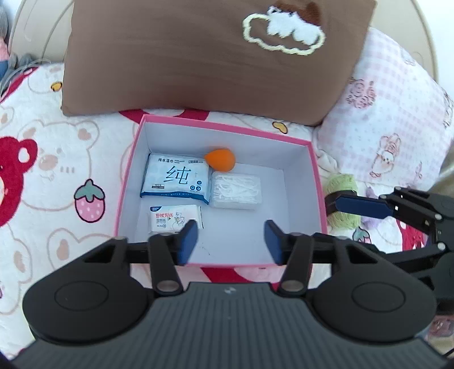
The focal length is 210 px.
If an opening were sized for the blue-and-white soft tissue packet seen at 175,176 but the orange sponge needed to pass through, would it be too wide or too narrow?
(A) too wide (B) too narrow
(A)

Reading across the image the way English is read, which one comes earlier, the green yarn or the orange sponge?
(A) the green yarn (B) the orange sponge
(B)

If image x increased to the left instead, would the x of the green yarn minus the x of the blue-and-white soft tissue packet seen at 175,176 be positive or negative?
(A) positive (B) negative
(B)

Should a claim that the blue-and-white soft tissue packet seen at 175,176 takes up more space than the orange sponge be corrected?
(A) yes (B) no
(B)

